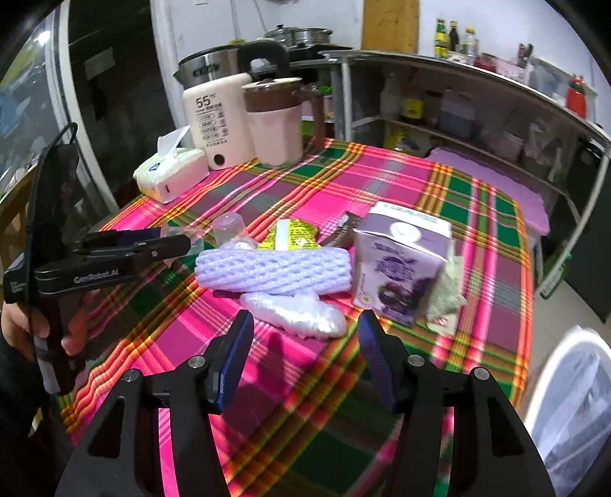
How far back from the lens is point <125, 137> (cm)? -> 127
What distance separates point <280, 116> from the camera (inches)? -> 11
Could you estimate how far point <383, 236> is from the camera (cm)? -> 11
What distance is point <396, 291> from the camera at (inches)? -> 5
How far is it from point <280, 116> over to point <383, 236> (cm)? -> 25
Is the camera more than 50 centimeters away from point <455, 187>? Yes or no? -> no
